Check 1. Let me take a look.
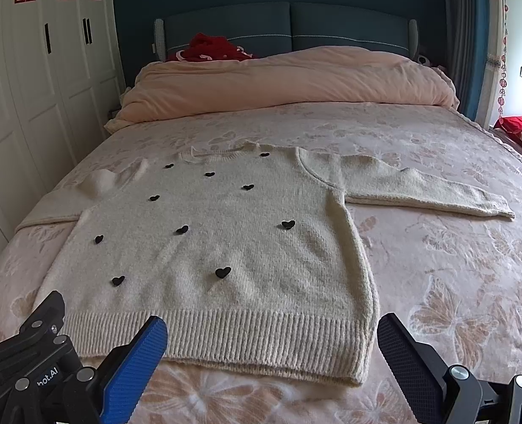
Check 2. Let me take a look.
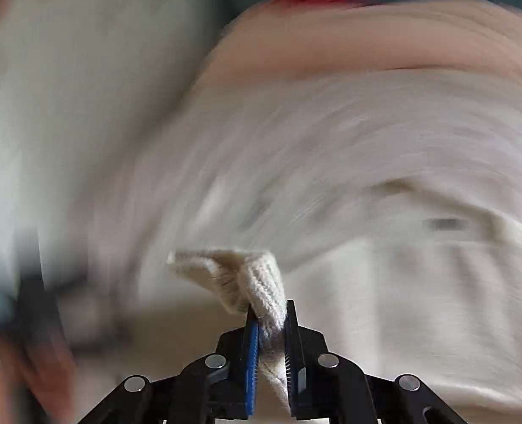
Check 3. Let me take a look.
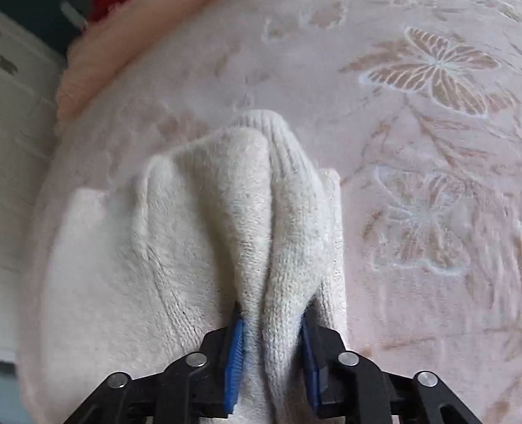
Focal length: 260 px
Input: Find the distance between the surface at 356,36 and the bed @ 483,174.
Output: Straight line: 19 cm.
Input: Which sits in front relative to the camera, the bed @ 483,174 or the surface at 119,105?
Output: Should be the bed @ 483,174.
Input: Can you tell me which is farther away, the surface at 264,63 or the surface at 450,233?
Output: The surface at 264,63 is more distant.
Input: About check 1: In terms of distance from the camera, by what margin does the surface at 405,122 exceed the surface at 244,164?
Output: By about 26 cm.
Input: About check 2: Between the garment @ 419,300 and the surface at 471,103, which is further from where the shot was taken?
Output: Probably the surface at 471,103.
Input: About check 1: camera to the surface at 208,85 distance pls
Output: The depth is 101 cm.
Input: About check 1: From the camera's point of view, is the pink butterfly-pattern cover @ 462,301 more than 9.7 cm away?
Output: Yes
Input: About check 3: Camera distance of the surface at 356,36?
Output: Around 22 cm.
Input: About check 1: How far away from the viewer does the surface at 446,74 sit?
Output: Close to 136 cm.
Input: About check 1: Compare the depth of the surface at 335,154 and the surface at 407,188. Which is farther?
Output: The surface at 335,154 is the more distant one.
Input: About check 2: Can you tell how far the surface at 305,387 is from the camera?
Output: Its depth is about 6 cm.
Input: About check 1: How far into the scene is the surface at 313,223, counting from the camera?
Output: 39 cm from the camera.
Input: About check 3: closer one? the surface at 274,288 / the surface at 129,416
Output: The surface at 129,416 is nearer.
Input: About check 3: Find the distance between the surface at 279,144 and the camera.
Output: The surface at 279,144 sits about 13 cm away.
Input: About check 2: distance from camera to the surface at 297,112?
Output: The surface at 297,112 sits about 47 cm away.
